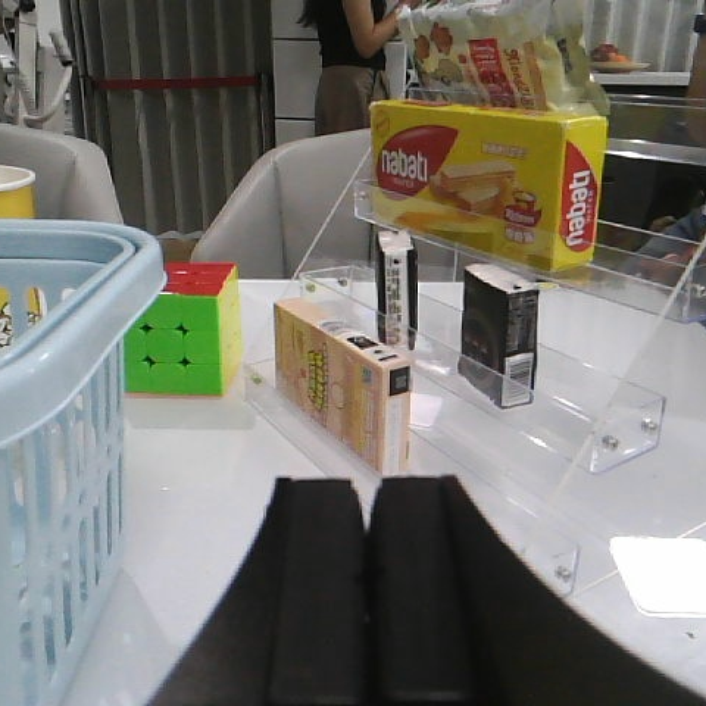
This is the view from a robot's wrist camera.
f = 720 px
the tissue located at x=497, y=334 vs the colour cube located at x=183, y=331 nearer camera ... The tissue
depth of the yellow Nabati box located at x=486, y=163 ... 0.47 metres
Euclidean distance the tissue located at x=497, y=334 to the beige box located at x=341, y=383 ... 0.13 metres
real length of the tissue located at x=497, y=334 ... 0.08 metres
